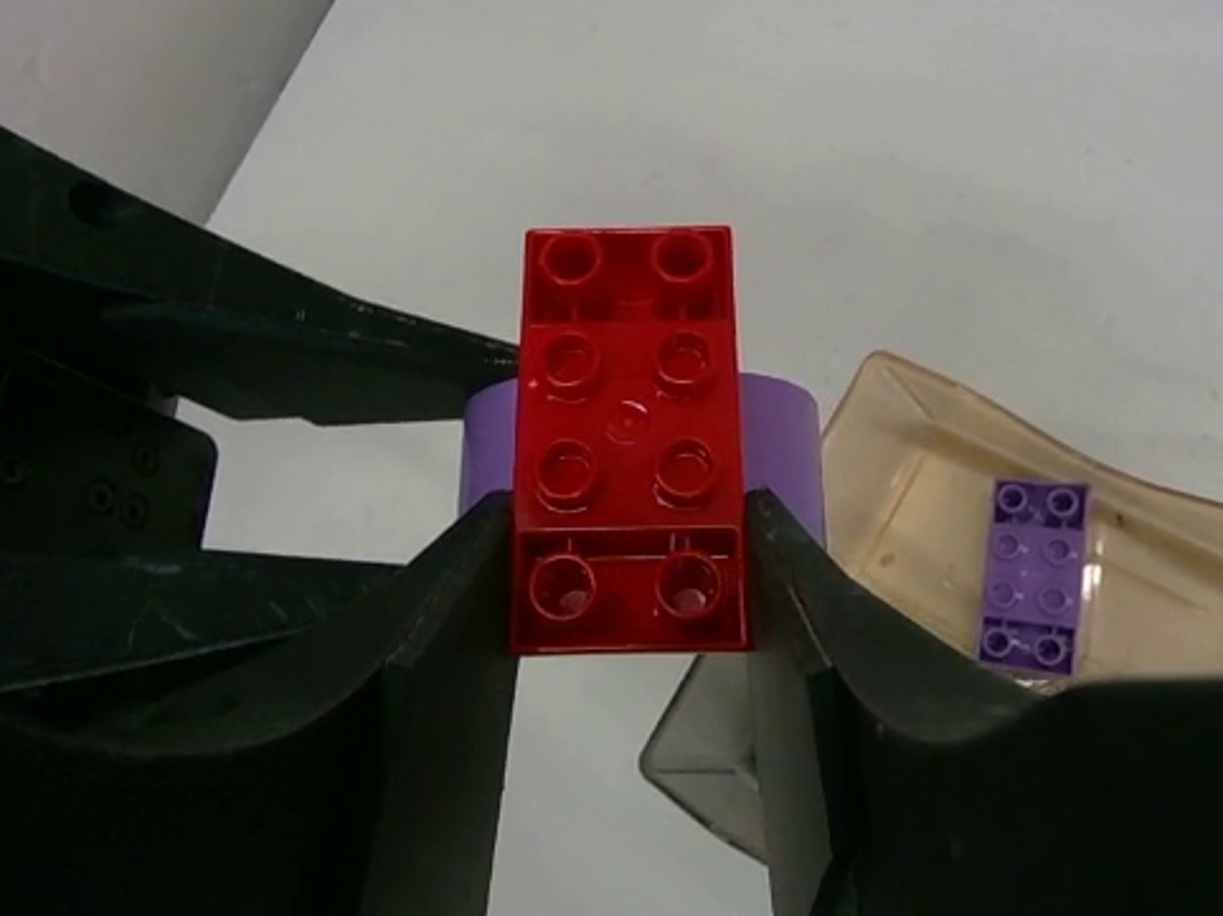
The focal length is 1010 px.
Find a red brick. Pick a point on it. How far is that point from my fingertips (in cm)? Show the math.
Where the fingertips would meet: pixel (637, 512), depth ≈ 14.9 cm
Red brick: pixel (630, 430), depth ≈ 13.6 cm
Forward = object depth - fingertip depth = 13.6 - 14.9 = -1.3 cm
Right of the fingertips ≈ 0.0 cm
Down from the fingertips ≈ -1.3 cm
Total distance = √(forward² + right² + down²) = √((-1.3)² + 0.0² + (-1.3)²) = 1.8 cm
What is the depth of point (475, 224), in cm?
53.9
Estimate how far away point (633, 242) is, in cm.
14.6
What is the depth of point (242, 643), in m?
0.136
